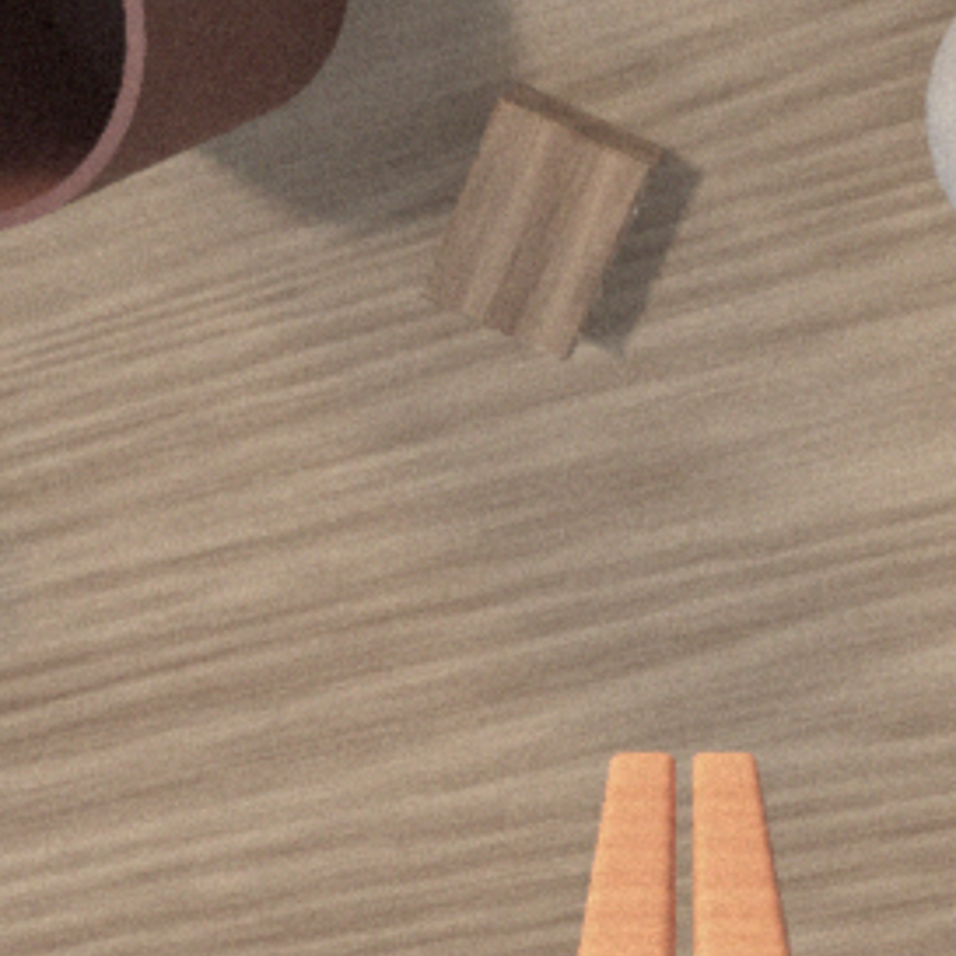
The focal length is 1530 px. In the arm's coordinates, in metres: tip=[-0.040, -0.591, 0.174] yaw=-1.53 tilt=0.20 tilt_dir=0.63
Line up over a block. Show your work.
Block: pixel (541, 218)
Going straight down, the gripper lands at: (813, 117)
Error right in the image ≈ -0.058 m
Error up in the image ≈ -0.019 m
Image right, in the arm's axes = (cos(yaw), sin(yaw)) = (cos(-1.53), sin(-1.53)) = (0.041, -0.999)
Image up, in the arm's axes = (-sin(yaw), cos(yaw)) = (0.999, 0.041)
Move = error right × image right + error up × image up = -0.058 × (0.041, -0.999) + (-0.019) × (0.999, 0.041) = (-0.021, 0.057) m
Target = tip + move = (-0.040, -0.591) + (-0.021, 0.057) = (-0.061, -0.534) m
Distance to move = √((-0.021)² + 0.057²) = 0.061 m
Lined up to begin with (within 0.02 m)? 0.061 ≥ 0.02, so no
